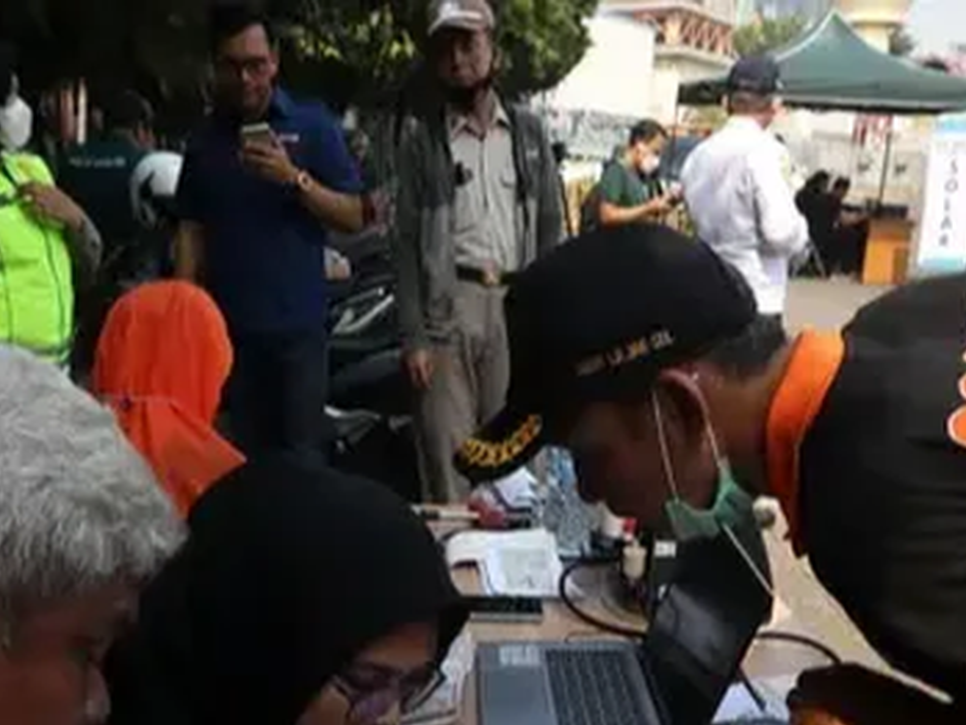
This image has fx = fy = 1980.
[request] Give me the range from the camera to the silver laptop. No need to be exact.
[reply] Roughly 2.1 m.
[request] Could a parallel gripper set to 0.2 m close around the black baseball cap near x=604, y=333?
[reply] Yes.
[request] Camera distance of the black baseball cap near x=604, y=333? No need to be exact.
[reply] Somewhere near 1.7 m.
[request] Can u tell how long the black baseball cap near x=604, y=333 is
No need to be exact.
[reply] I'd say 0.3 m.
